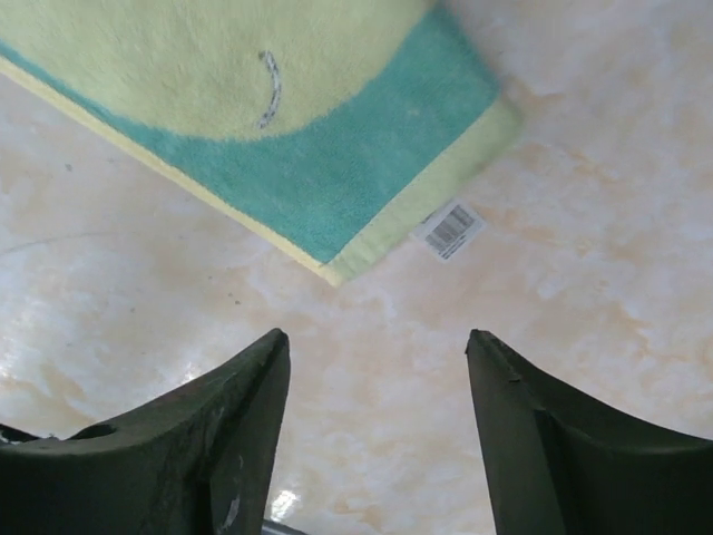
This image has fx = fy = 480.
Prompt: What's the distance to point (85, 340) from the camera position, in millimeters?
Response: Its depth is about 253 millimeters.

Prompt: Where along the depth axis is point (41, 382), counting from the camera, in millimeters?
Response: 265 millimeters.

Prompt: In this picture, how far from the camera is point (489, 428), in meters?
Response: Maybe 0.121 meters.

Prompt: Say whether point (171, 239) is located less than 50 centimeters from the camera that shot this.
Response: yes

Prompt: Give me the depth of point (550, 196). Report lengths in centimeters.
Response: Around 22.8 centimeters.

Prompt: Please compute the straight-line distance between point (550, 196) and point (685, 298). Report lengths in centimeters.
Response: approx 11.6 centimeters

